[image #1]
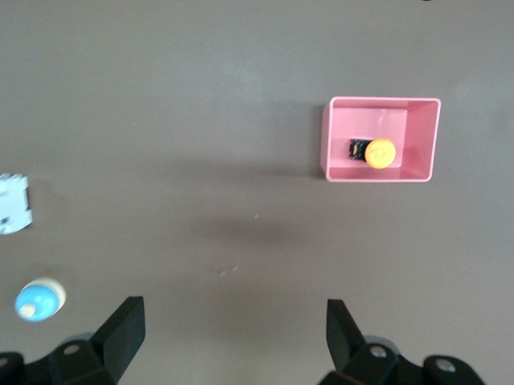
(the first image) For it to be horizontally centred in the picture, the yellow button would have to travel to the left.
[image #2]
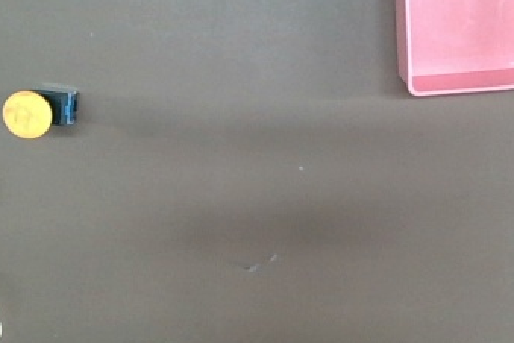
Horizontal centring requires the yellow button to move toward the right.
